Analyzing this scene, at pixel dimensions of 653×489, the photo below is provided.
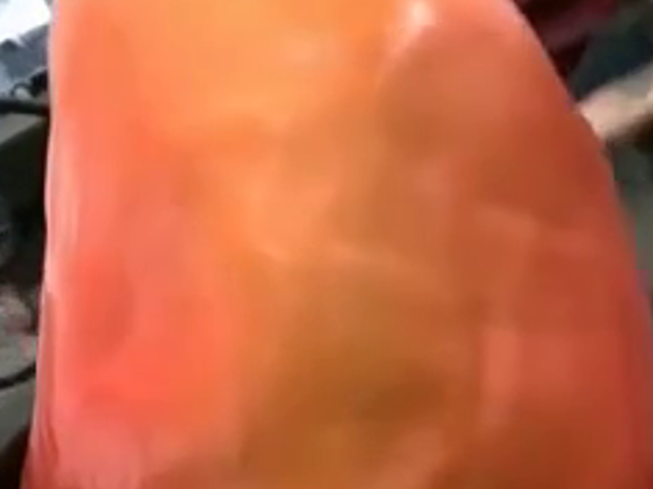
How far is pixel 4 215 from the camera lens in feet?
1.16

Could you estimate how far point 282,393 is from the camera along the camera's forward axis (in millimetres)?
68

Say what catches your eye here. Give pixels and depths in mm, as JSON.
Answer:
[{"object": "orange-red mango", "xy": [329, 315], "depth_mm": 69}]

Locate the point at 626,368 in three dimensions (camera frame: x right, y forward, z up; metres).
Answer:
(0.025, 0.080, -0.011)

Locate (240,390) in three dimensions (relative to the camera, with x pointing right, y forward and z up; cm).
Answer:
(-0.7, 6.8, -1.1)

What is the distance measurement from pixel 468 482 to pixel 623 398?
0.02m

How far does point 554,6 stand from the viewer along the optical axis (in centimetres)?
476.0

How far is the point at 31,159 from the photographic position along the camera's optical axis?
1.138ft

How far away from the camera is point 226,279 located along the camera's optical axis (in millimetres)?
70

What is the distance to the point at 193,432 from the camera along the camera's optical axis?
0.07m

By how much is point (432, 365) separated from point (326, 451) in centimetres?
1.1

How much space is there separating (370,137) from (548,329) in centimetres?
2.1

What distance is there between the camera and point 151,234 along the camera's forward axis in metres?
0.07

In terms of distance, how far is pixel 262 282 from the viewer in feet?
0.23
